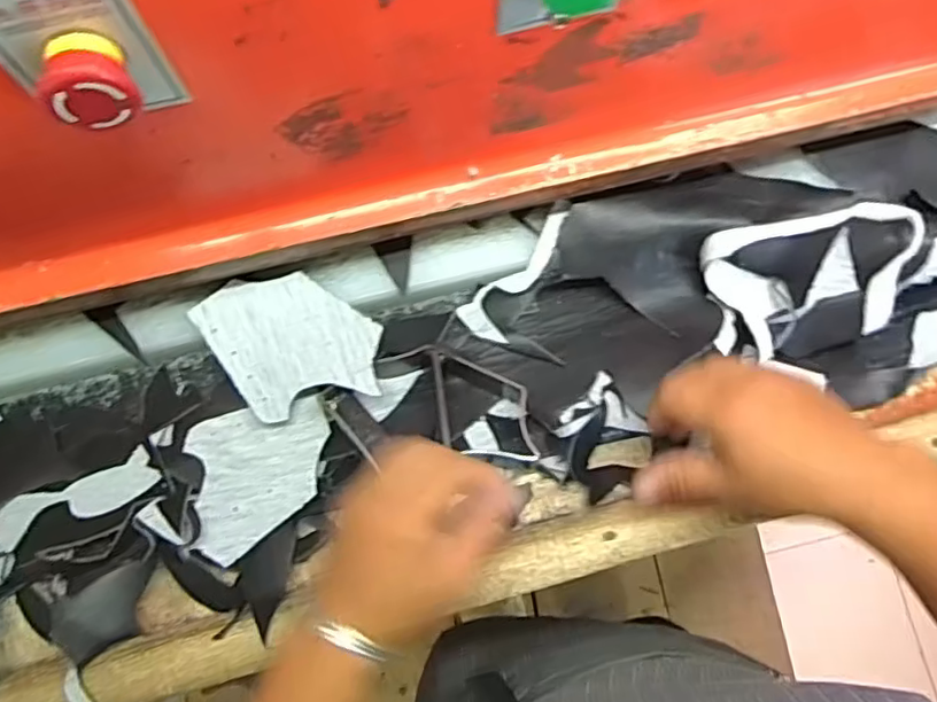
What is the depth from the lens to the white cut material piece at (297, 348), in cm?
49.8
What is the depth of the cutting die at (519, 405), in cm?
49.4
